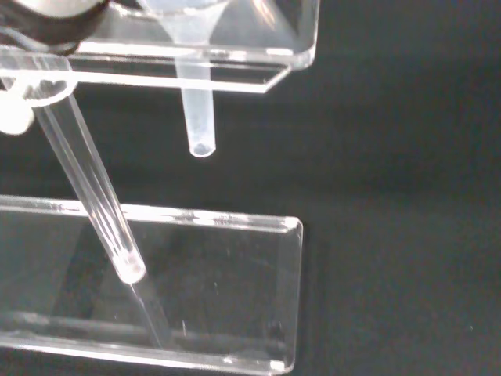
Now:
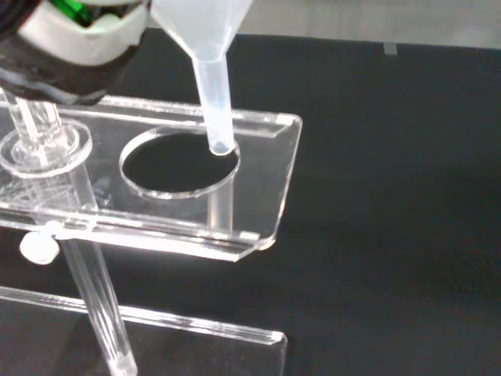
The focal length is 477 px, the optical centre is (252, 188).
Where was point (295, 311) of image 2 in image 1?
[309, 197]
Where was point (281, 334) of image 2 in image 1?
[296, 220]
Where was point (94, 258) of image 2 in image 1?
[80, 135]
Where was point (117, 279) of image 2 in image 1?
[111, 179]
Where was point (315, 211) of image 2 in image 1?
[322, 93]
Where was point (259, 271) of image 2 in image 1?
[266, 160]
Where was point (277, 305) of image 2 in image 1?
[289, 193]
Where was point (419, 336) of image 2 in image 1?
[445, 212]
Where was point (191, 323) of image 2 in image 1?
[198, 216]
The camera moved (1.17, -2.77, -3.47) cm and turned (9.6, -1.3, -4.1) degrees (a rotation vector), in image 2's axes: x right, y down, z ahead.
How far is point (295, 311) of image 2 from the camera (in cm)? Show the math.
Match in image 1: (309, 197)
Lens distortion: small
Without the rotation = (309, 197) rotated by (-9.6, 1.3, 4.1) degrees = (317, 283)
Shift in y = 283 − 311 = -28 px
Pixels from centre = 283 − 188 = 95 px
Depth = (focal length × move down − pixels from centre × move ahead) / shift = (477 × (-2.77) − 95 × (-3.47)) / (-28) = (-1321.29 − (-329.65)) / (-28) = -991.64 / (-28) = 35.4 cm
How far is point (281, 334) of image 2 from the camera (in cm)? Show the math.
Match in image 1: (296, 220)
Lens distortion: small
Without the rotation = (296, 220) rotated by (-9.6, 1.3, 4.1) degrees = (303, 306)
Shift in y = 306 − 334 = -28 px
Pixels from centre = 306 − 188 = 118 px
Depth = (focal length × move down − pixels from centre × move ahead) / shift = (477 × (-2.77) − 118 × (-3.47)) / (-28) = (-1321.29 − (-409.46)) / (-28) = -911.83 / (-28) = 32.6 cm
